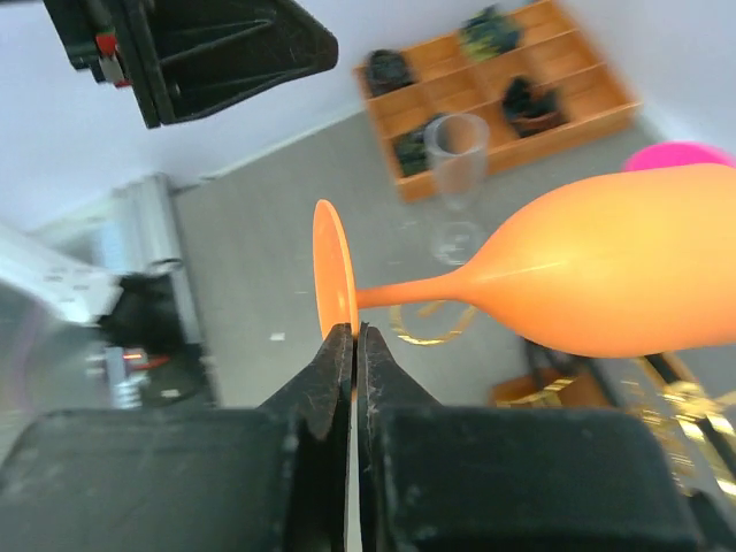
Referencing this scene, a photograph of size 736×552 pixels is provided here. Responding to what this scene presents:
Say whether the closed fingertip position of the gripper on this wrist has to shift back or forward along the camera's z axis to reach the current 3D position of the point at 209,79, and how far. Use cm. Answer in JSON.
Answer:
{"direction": "forward", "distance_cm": 2.5}

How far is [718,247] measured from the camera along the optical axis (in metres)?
0.154

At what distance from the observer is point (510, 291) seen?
171mm

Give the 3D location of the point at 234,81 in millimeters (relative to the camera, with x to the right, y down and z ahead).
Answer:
(-51, -80, 179)

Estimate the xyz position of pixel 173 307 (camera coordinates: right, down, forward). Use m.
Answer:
(-0.277, 0.039, 0.661)

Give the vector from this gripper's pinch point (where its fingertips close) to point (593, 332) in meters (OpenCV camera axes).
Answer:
(0.089, 0.002, 0.019)

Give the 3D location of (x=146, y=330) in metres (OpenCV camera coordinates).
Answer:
(-0.267, 0.061, 0.558)

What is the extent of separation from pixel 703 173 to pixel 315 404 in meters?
0.182

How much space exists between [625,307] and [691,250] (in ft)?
0.095

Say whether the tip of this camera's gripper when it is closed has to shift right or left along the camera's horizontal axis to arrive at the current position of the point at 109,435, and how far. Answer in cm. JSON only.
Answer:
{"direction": "left", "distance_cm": 1.7}

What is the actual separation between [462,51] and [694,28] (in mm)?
299

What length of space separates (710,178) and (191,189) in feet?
2.483

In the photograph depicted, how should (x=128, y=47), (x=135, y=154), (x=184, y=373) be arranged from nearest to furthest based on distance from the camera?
(x=128, y=47), (x=184, y=373), (x=135, y=154)

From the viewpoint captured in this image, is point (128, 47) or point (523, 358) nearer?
point (128, 47)

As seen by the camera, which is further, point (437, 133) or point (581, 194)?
point (437, 133)

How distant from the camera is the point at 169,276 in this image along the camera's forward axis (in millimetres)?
689

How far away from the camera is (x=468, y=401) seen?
528mm

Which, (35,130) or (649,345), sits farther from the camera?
(35,130)

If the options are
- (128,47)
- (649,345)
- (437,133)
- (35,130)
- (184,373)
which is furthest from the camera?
(35,130)

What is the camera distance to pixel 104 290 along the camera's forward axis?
508 mm

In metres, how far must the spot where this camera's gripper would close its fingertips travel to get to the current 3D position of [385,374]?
0.050

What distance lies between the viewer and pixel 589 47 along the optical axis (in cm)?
67.0

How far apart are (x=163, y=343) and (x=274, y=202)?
10.55 inches

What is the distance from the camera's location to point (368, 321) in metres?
0.598

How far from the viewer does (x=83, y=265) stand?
497 mm

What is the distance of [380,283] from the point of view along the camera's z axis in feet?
2.030

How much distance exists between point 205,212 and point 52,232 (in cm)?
29.8
